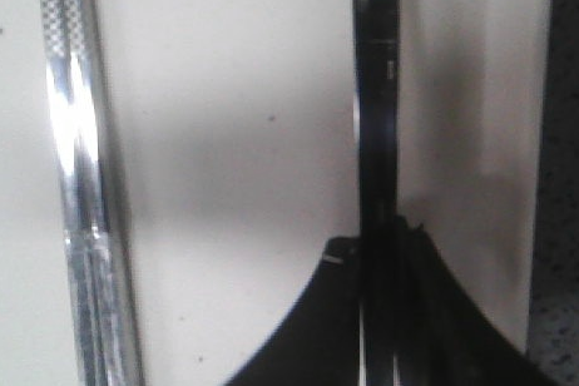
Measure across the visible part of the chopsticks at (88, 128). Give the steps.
Actual size ≈ 1.1 cm
Endpoints: (53, 132), (112, 126)
Apparent size = sqrt((112 - 53)^2 + (132 - 126)^2) = 59 px
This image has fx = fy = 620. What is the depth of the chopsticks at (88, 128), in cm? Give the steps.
Distance = focal length * actual size / apparent size = 620 * 1.1 / 59 = 11.6 cm
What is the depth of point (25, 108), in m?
0.12
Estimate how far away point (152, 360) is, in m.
0.14
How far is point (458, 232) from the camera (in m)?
0.13
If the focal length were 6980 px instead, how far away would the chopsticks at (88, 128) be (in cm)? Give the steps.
Distance = focal length * actual size / apparent size = 6980 * 1.1 / 59 = 130.1 cm
